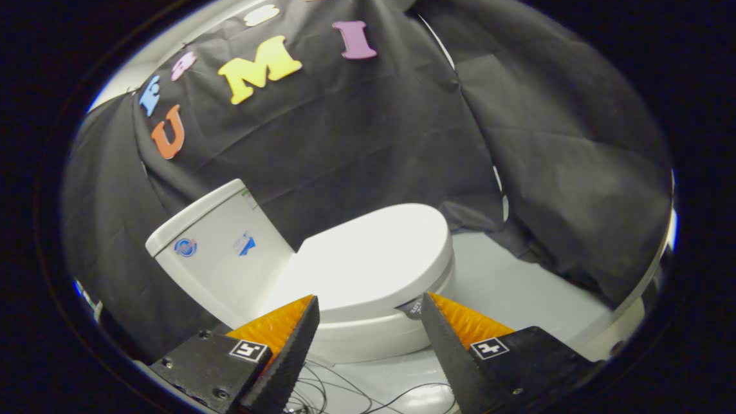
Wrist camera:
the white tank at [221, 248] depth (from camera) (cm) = 39.4
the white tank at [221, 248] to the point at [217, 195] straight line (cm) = 16.6
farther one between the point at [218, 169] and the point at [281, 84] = point at [218, 169]
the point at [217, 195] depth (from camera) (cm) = 44.4
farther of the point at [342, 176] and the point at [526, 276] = point at [342, 176]
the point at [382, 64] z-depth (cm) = 74.5
